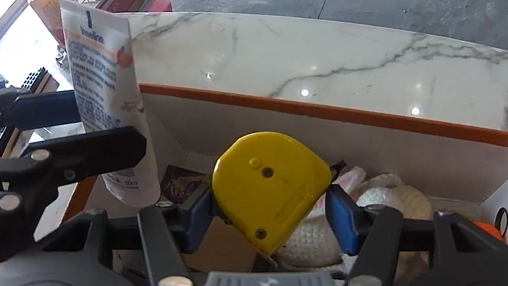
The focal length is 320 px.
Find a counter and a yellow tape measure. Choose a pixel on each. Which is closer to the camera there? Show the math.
Counter: pixel (363, 56), depth ≈ 35.2 cm
Yellow tape measure: pixel (272, 186), depth ≈ 12.9 cm
Depths: 12.9 < 35.2
Closer to the camera: yellow tape measure
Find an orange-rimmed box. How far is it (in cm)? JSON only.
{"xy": [406, 123], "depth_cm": 17.1}
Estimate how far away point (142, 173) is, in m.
0.150
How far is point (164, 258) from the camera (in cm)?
6.4
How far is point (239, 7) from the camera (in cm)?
114.2
